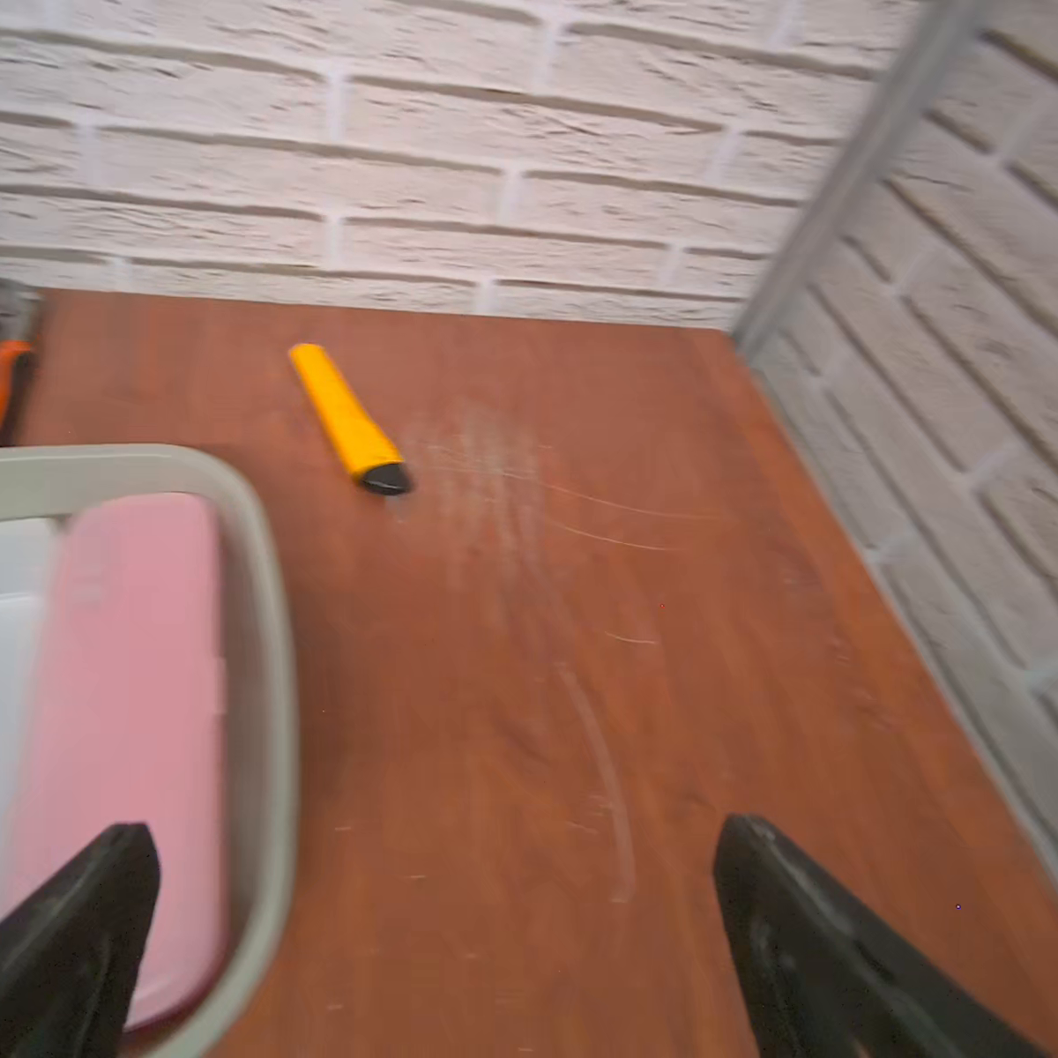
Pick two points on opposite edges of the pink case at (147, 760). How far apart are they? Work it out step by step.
Physical size ≈ 8.1 cm
Opposite edges: (23, 762), (221, 759)
Size in the image = √((221 − 23)² + (762 − 759)²) = 198 px
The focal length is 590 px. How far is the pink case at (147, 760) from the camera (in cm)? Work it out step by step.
Distance from the camera = focal length × physical size / size in the image = 590 × 8.1 / 198 = 24.1 cm
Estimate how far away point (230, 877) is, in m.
0.23
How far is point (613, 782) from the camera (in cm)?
32.7
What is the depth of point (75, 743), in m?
0.25
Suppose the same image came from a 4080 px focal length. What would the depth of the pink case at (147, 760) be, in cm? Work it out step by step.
Distance from the camera = focal length × physical size / size in the image = 4080 × 8.1 / 198 = 166.9 cm
